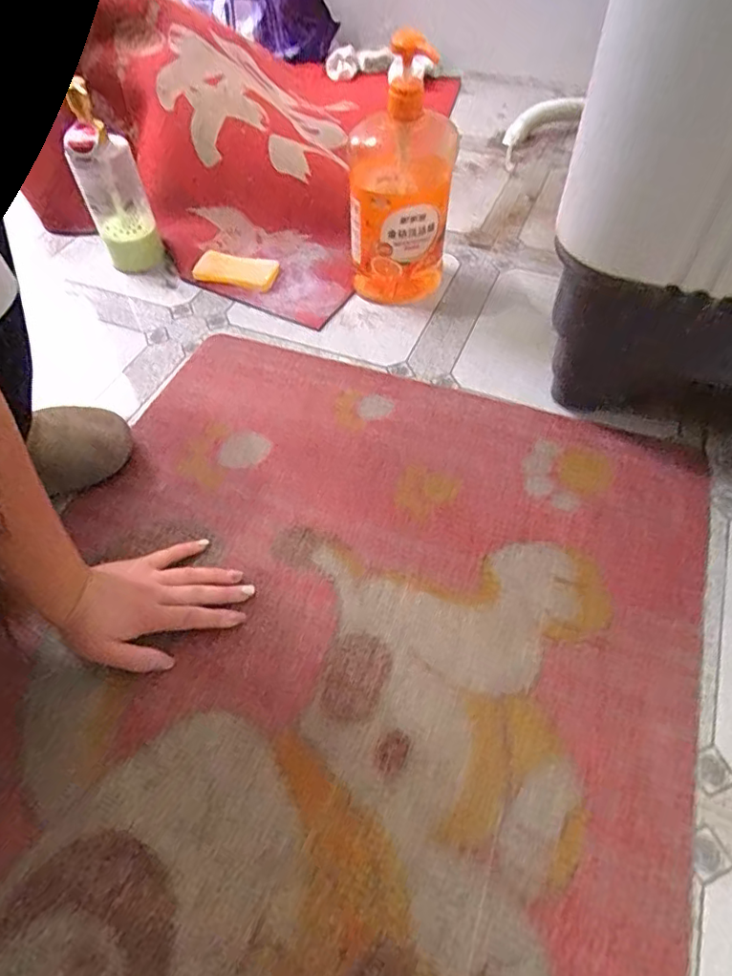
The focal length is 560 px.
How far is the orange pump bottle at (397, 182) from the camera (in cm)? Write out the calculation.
Endpoints: (402, 29), (402, 304)
Physical size: about 31.3 cm
Size in the image = 304 - 29 = 275 px
Depth = focal length * physical size / size in the image = 560 * 31.3 / 275 = 63.7 cm
